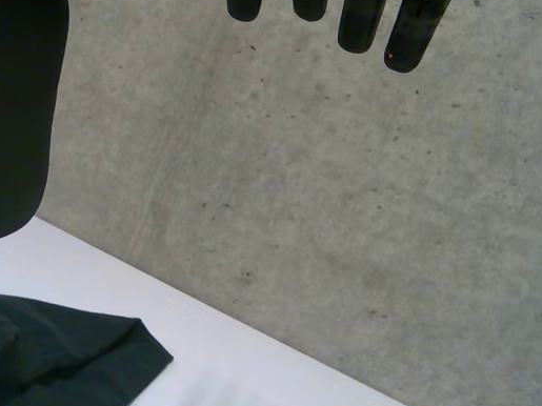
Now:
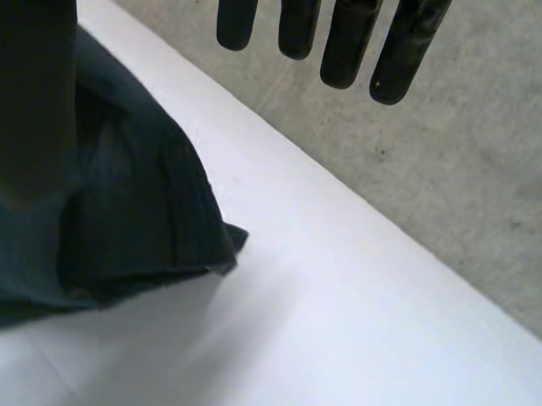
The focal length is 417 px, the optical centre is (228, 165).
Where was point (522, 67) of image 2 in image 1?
[334, 181]
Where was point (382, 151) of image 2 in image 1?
[247, 274]
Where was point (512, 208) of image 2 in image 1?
[364, 299]
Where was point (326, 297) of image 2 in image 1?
out of view
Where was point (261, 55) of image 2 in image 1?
[118, 206]
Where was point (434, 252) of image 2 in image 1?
[316, 357]
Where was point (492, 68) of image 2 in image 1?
[313, 185]
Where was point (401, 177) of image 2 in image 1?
[269, 293]
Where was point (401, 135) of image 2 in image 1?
[259, 255]
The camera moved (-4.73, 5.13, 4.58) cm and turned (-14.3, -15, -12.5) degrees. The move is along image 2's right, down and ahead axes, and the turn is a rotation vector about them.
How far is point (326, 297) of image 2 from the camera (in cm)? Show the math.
In image 1: out of view, so can't triangulate
Depth by eye ≈ 41.8 cm
